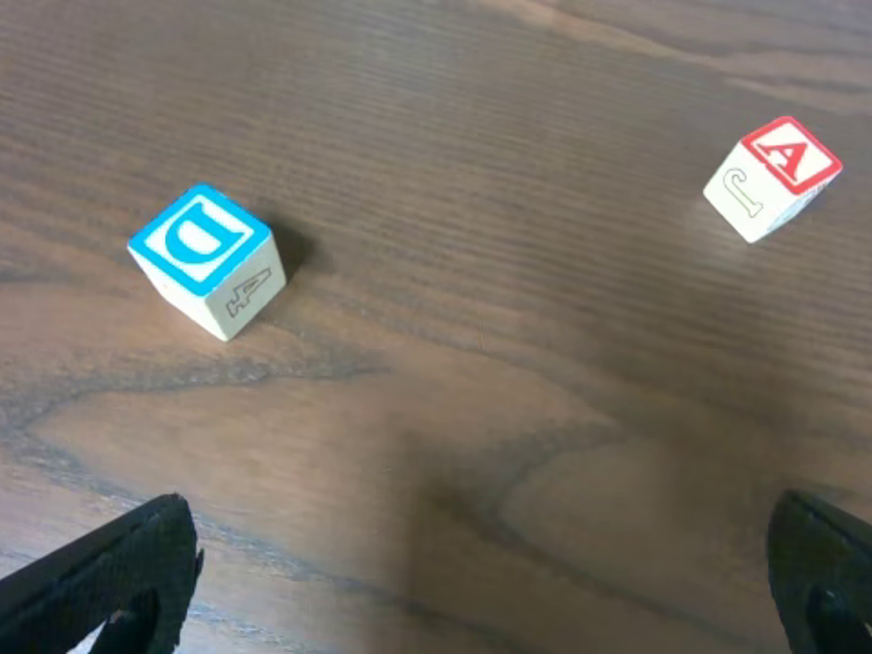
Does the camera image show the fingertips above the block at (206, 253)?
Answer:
No.
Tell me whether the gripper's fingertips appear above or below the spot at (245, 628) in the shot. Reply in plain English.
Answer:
The gripper's fingertips appear above the spot at (245, 628) in the shot.
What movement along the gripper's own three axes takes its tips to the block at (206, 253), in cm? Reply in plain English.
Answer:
Looks like 8 cm left, 2 cm up and 9 cm forward.
